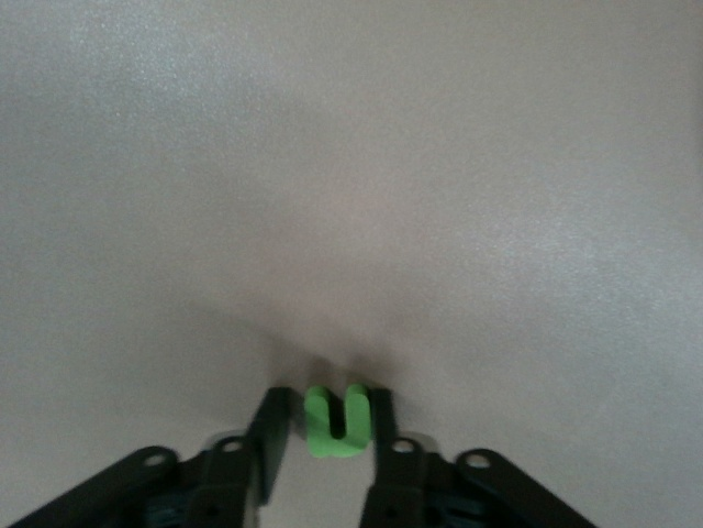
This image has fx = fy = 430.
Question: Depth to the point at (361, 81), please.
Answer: 5.4 in

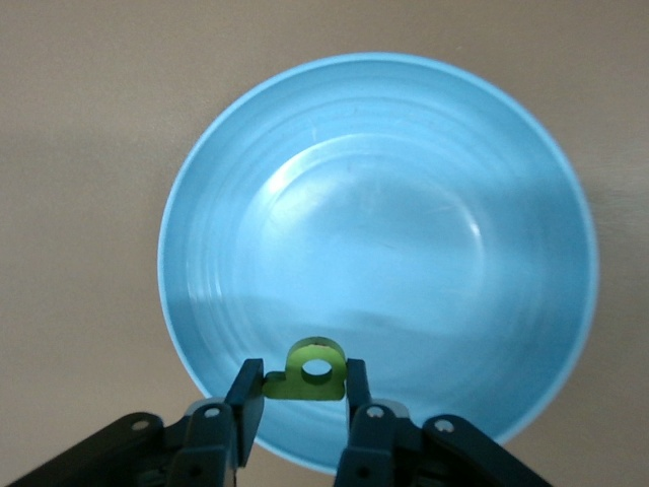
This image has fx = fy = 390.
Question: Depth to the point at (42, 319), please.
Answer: 9.1 in

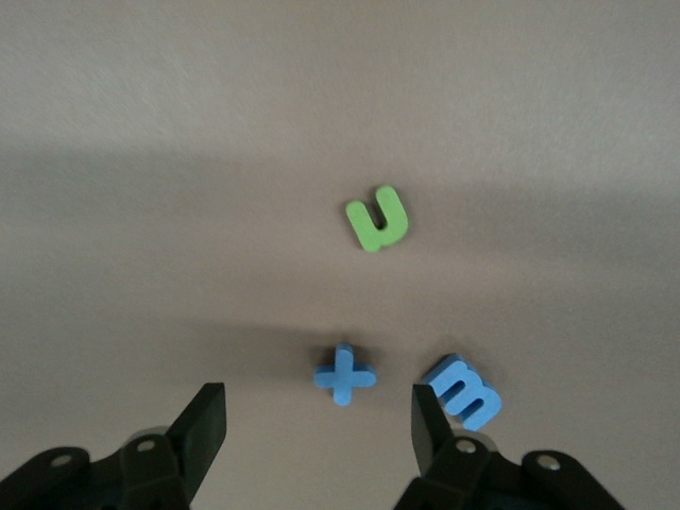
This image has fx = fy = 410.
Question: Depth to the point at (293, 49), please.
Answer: 6.7 in

